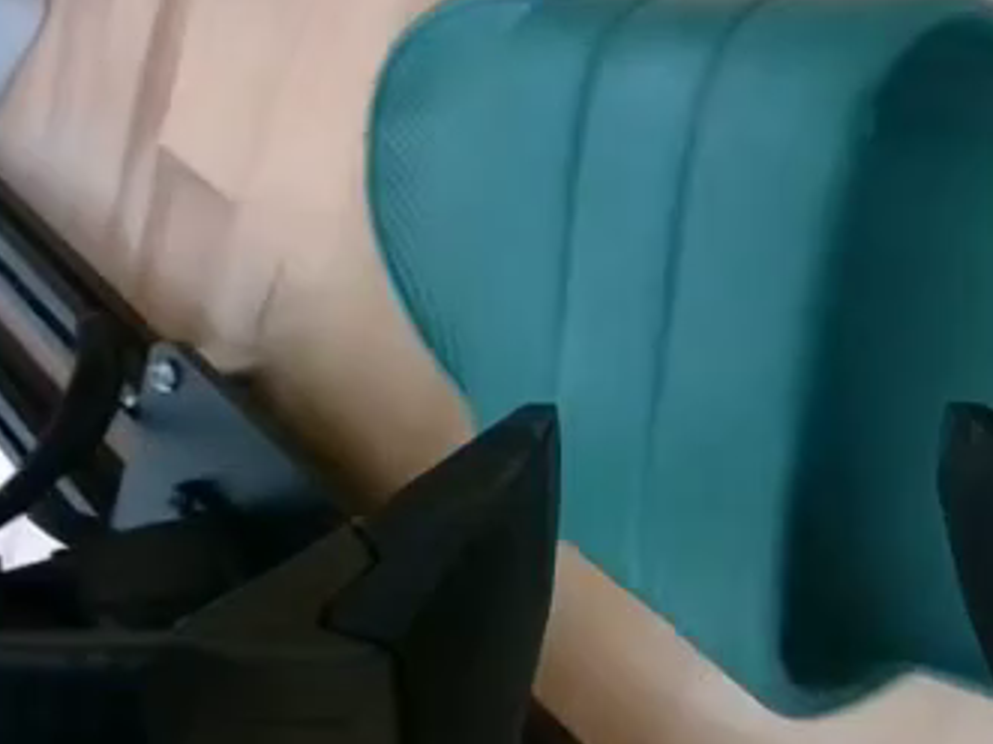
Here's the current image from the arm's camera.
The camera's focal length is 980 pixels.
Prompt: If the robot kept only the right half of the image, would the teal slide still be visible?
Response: yes

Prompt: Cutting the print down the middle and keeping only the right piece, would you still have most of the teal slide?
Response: yes

